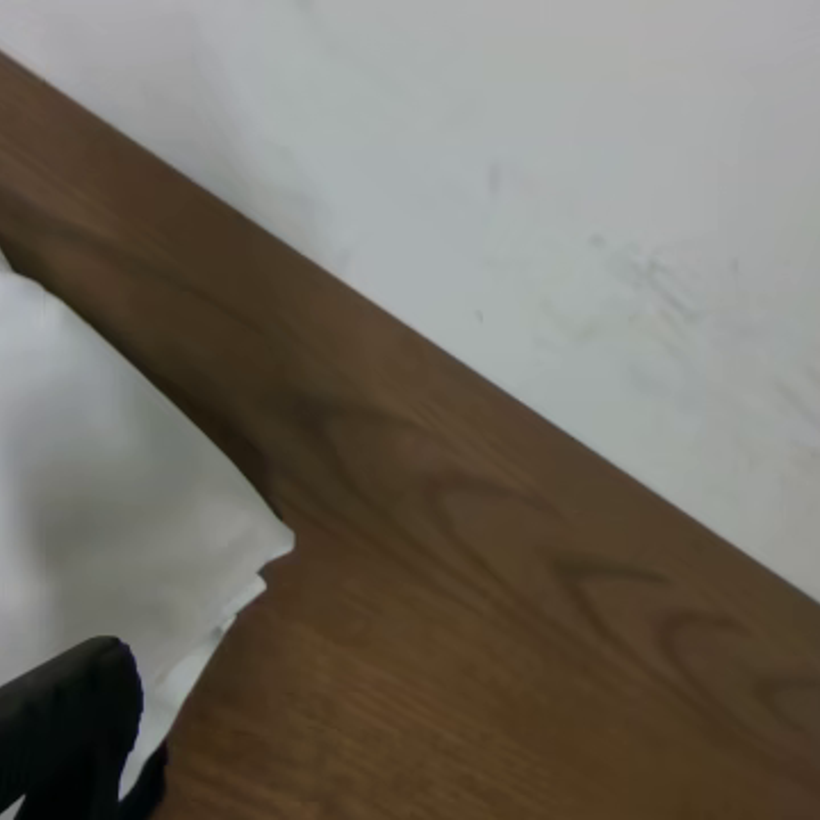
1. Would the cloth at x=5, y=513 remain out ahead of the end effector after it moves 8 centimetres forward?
Yes
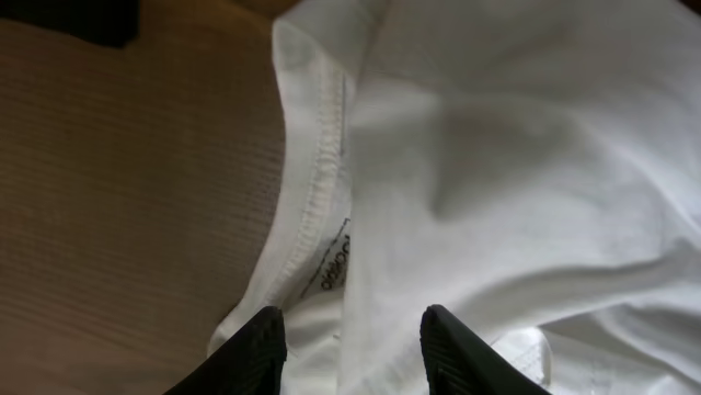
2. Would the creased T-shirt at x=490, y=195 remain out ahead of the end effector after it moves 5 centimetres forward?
No
